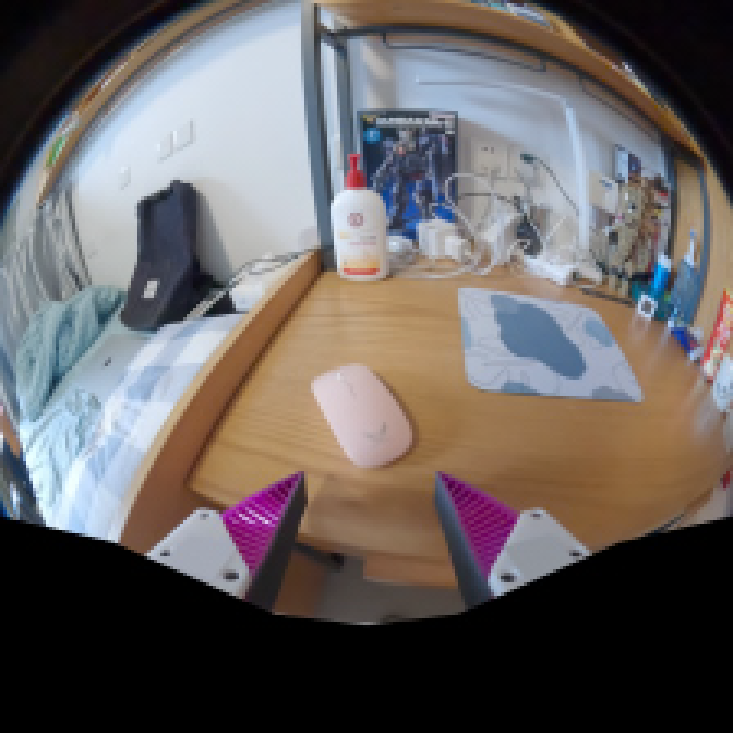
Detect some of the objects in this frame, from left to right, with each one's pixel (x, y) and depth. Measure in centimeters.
1. black backpack: [168, 283]; 66.8 cm
2. white lotion pump bottle: [361, 247]; 40.6 cm
3. pink computer mouse: [368, 423]; 23.3 cm
4. robot model kit box: [410, 155]; 43.9 cm
5. white power adapter: [433, 233]; 48.1 cm
6. white power adapter: [456, 247]; 47.0 cm
7. gray mouse pad: [521, 345]; 31.6 cm
8. white power strip: [538, 266]; 45.1 cm

